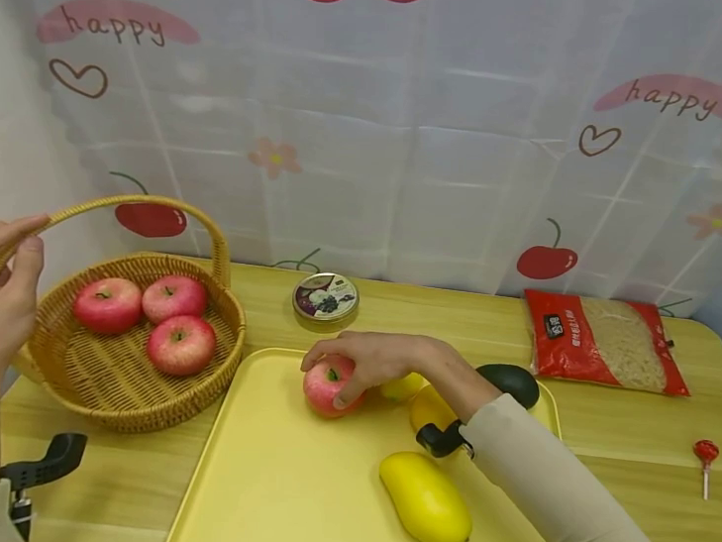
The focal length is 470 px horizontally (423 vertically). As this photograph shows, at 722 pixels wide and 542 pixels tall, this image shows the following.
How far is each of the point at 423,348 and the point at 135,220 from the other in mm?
491

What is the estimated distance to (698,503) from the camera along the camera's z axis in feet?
1.78

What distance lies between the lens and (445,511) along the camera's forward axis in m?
0.50

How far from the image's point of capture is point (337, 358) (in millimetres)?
602

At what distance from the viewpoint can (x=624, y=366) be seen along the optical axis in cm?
64.7

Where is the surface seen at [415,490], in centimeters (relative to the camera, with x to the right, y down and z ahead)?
(5.9, 25.8, 51.5)

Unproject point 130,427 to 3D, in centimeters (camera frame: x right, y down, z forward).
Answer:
(-25.5, 19.4, 57.5)

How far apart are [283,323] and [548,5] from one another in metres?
0.57

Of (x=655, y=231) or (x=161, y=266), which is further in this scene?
(x=161, y=266)

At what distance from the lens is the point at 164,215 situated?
0.74 metres

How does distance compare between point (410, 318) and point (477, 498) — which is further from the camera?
point (410, 318)

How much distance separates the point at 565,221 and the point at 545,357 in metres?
0.22

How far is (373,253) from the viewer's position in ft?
2.48

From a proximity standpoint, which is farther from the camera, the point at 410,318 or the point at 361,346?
the point at 410,318

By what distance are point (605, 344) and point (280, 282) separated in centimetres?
51.2

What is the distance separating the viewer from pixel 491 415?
1.428ft

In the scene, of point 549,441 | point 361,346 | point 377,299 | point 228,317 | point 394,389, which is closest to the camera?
point 549,441

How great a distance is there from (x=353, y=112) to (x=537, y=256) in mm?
375

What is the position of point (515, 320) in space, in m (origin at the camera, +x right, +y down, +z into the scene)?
(0.244, 0.088, 0.730)

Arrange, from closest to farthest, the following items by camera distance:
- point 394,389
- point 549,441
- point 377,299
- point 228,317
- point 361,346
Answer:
point 549,441
point 361,346
point 394,389
point 228,317
point 377,299

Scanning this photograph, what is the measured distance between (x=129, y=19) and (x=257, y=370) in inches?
18.85

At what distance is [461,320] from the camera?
0.73 meters

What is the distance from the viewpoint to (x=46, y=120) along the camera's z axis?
605 mm
